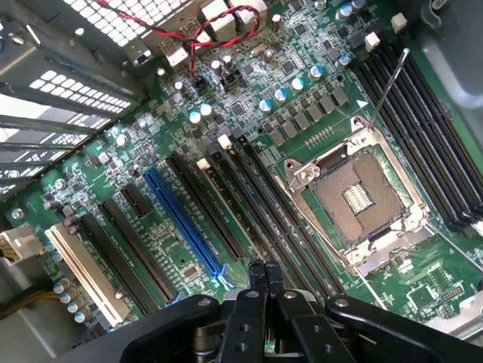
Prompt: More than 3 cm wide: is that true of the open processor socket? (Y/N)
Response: Y

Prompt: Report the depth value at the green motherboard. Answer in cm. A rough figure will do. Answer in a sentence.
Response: From the viewpoint of this photo, the green motherboard is 22 cm away.

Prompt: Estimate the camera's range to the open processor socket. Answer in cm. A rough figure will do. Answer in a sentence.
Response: Seen from the camera, the open processor socket lies at a depth of 22 cm.

